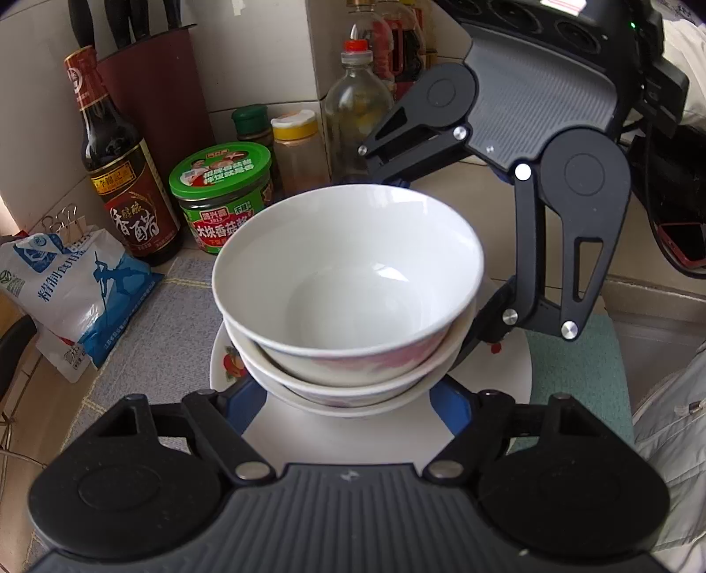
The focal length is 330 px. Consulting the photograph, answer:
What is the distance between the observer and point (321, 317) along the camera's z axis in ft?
0.491

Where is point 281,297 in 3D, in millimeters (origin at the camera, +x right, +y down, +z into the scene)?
(-31, 0, 148)

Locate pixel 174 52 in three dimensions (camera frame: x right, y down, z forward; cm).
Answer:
(-18.3, -25.7, 23.6)

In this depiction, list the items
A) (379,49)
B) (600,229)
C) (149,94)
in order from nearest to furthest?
1. (600,229)
2. (149,94)
3. (379,49)

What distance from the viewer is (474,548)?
0.038 metres

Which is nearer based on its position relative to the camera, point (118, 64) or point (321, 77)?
point (118, 64)

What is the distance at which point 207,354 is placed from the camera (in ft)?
0.766

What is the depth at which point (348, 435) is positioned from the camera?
0.179m

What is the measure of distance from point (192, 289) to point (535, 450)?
0.292 metres

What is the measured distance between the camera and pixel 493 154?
0.128 m

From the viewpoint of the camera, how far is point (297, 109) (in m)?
0.326

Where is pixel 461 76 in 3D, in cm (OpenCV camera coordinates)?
(5.7, -11.3, 13.3)

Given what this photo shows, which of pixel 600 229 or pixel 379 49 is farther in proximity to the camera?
pixel 379 49

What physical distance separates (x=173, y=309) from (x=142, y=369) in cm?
6.3

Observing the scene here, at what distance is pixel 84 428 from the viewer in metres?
0.188

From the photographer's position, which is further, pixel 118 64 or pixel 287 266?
pixel 118 64

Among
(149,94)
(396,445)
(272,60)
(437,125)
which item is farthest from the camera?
(272,60)

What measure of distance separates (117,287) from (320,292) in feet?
0.690

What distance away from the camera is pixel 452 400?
113mm

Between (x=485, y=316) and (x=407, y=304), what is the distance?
3.7cm

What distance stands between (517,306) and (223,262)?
12.1cm

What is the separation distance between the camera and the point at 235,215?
0.915ft

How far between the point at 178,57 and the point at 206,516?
0.389 meters
